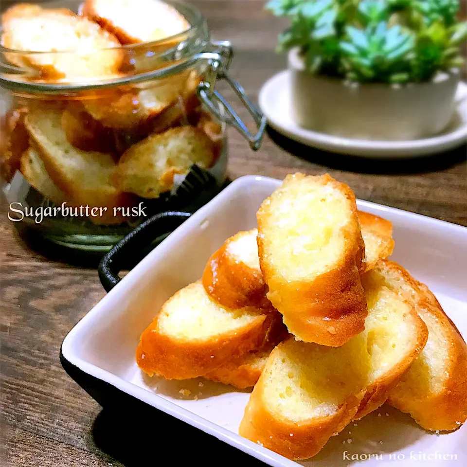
The white ceramic pot length (cm)?
8.4cm
Find the distance between the white ceramic pot and the camera. In cm, please.
37.8cm
